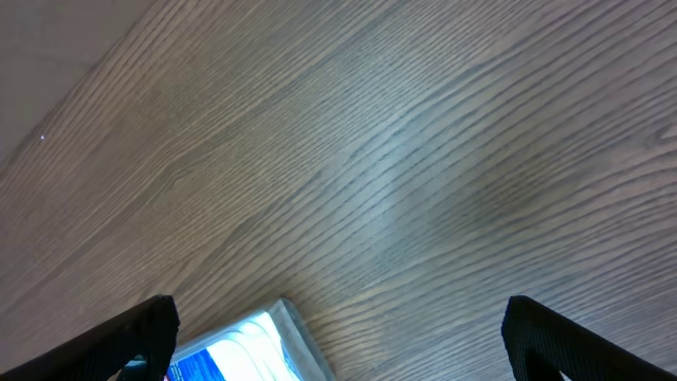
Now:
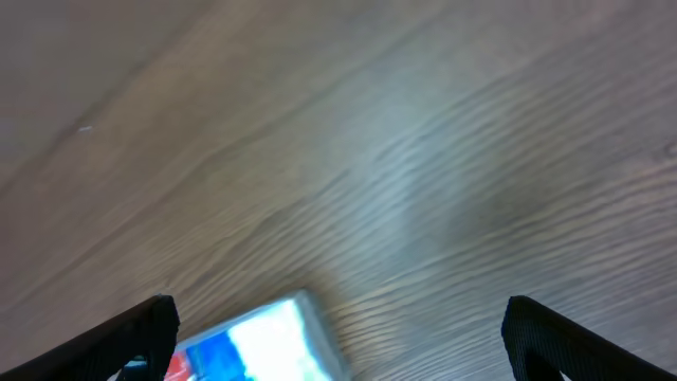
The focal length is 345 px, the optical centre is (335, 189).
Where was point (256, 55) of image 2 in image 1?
[216, 50]
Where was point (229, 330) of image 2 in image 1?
[206, 344]
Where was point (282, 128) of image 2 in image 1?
[250, 128]
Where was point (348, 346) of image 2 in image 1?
[332, 354]
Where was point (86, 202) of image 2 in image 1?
[52, 215]
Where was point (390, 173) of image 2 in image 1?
[366, 172]
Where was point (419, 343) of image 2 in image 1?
[405, 348]
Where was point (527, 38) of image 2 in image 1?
[505, 19]
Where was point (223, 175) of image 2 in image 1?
[191, 181]
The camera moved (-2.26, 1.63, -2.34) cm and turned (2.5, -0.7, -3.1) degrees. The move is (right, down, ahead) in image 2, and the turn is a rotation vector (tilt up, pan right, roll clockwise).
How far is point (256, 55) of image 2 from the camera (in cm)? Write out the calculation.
In image 1: (216, 50)
Lens distortion: small
Corrected for the turn = (216, 50) rotated by (-2.5, 0.7, 3.1) degrees = (230, 62)
Parallax in x = 230 - 256 = -26 px
Pixels from centre = 230 - 335 = -105 px
Depth = (focal length * move right - pixels from centre * move ahead) / parallax = (345 * (-2.26) - (-105) * (-2.34)) / (-26) = (-779.7 - 245.7) / (-26) = -1025.4 / (-26) = 39.4 cm
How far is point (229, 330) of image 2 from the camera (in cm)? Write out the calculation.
In image 1: (206, 344)
Lens distortion: small
Corrected for the turn = (206, 344) rotated by (-2.5, 0.7, 3.1) degrees = (199, 354)
Parallax in x = 199 - 229 = -30 px
Pixels from centre = 199 - 335 = -136 px
Depth = (focal length * move right - pixels from centre * move ahead) / parallax = (345 * (-2.26) - (-136) * (-2.34)) / (-30) = (-779.7 - 318.24) / (-30) = -1097.94 / (-30) = 36.6 cm
